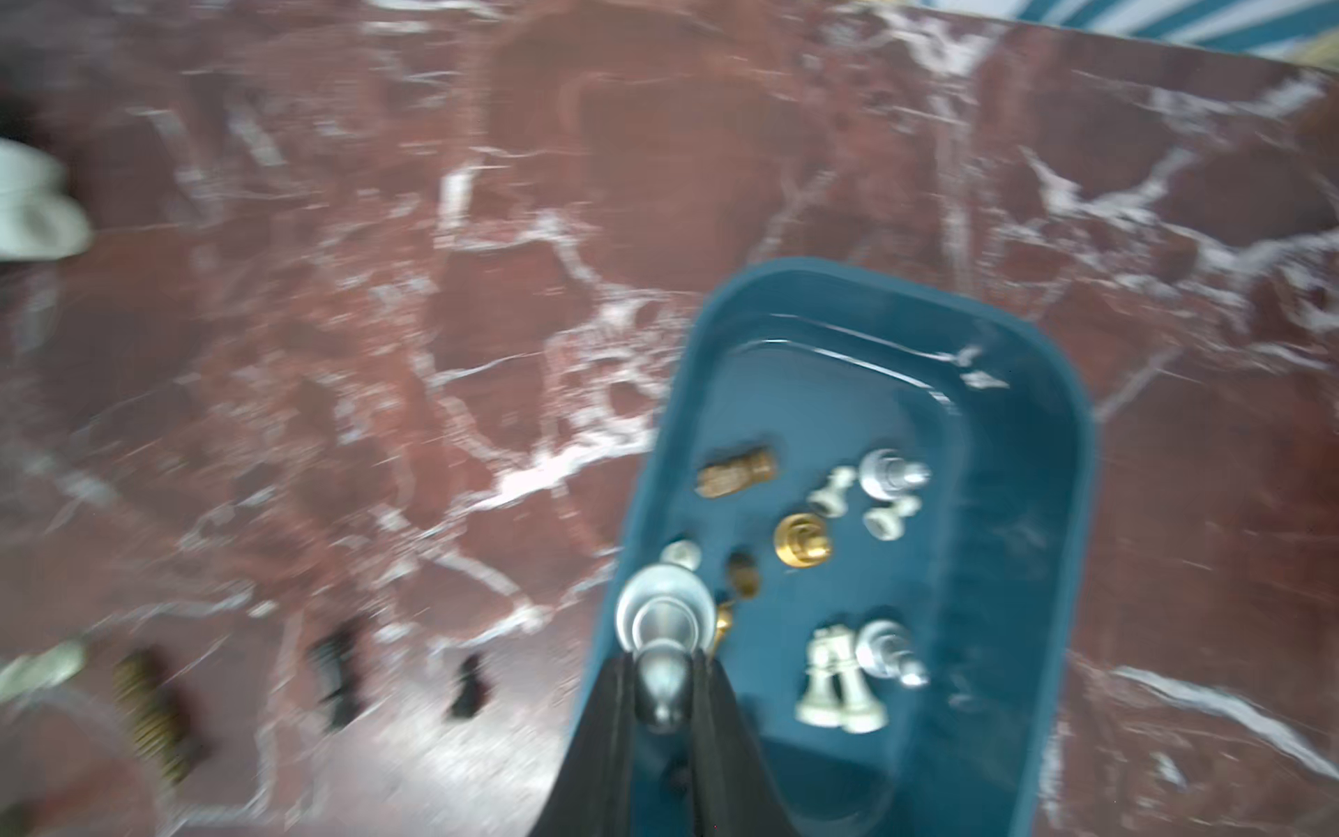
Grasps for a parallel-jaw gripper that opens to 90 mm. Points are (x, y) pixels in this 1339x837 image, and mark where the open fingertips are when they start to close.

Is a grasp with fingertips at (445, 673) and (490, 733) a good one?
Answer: Yes

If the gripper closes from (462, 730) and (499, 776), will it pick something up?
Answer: No

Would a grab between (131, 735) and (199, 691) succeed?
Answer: Yes

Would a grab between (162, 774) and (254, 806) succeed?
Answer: No

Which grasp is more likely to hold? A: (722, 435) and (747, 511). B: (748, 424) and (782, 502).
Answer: B

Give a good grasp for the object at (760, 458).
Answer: [[734, 529], [772, 421]]

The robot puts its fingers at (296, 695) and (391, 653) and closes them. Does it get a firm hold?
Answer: Yes

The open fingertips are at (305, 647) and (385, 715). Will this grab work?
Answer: No

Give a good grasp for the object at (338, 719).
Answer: [[317, 693], [372, 658]]

